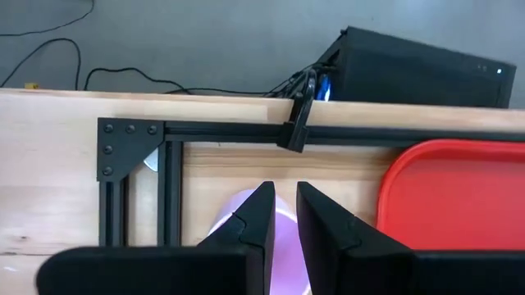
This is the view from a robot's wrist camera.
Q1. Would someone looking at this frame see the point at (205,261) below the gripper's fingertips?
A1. Yes.

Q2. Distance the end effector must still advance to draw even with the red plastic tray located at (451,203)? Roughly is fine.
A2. Moving straight along its axis, the tool tip reaches the level of the red plastic tray located at (451,203) after 17 cm.

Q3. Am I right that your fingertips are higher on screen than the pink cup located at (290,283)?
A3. Yes.

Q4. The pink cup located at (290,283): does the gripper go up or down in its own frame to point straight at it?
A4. In gripper coordinates, the vertical direction toward the pink cup located at (290,283) is down.

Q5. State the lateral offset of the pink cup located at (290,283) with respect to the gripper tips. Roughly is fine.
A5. I need to move sideways to line up with the pink cup located at (290,283), and the move is 1 cm right.

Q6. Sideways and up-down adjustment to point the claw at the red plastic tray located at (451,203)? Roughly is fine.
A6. You point straight at the red plastic tray located at (451,203) after moving 20 cm right and 11 cm down.

